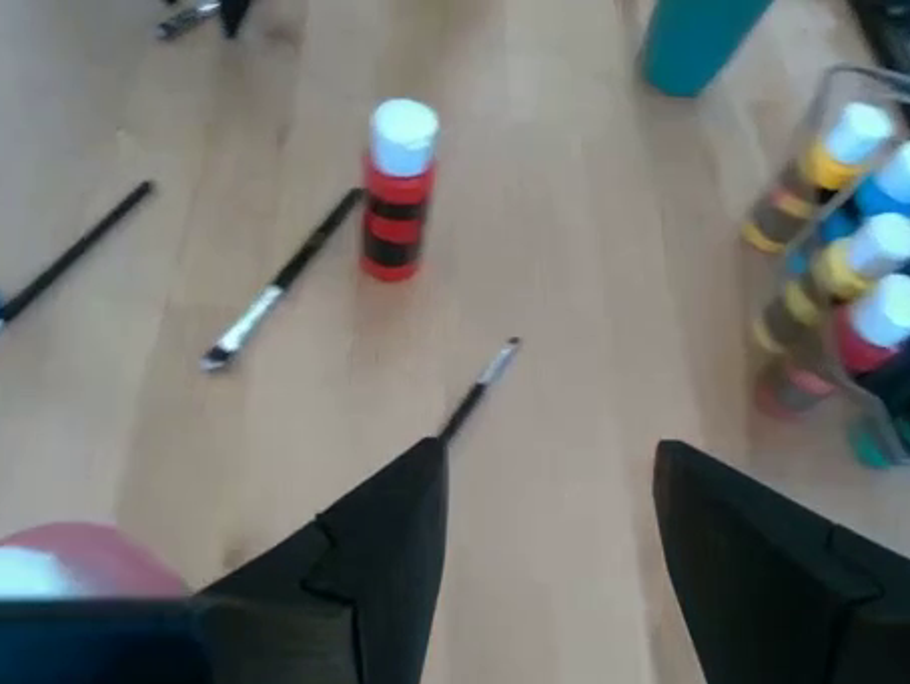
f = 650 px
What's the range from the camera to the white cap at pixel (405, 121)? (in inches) 11.0
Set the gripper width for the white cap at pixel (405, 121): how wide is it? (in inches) 1.1
